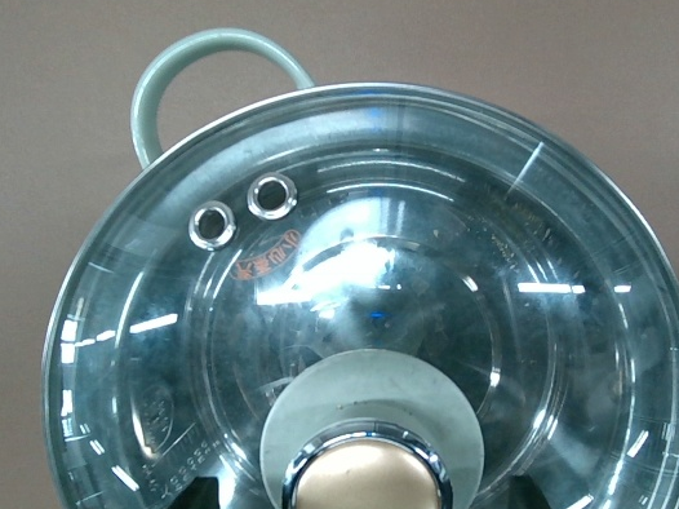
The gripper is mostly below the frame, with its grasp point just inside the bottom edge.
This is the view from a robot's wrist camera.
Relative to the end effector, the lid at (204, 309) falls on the left.
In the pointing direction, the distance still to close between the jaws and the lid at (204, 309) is 3 centimetres.
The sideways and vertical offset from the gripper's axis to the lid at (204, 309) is 6 centimetres left and 6 centimetres up.
